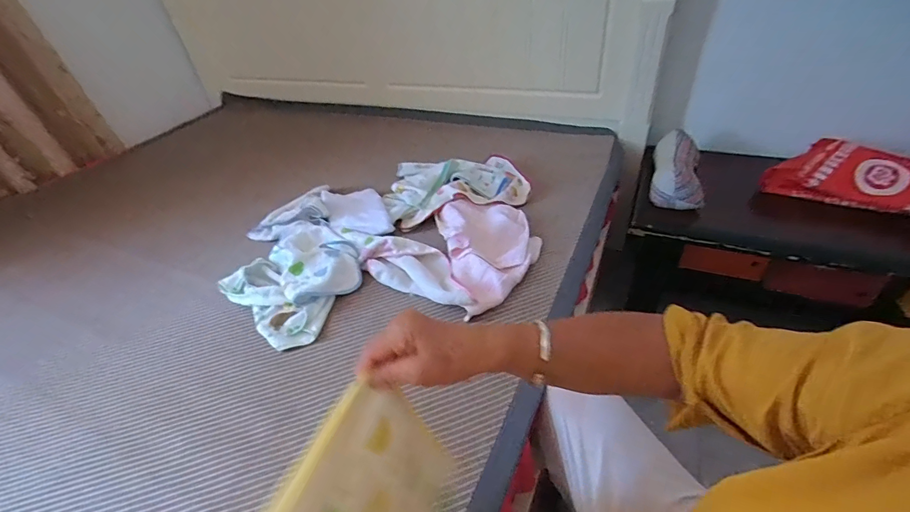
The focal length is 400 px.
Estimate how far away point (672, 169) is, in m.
1.02
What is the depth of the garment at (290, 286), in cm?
83.4
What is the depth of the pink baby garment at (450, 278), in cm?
87.5
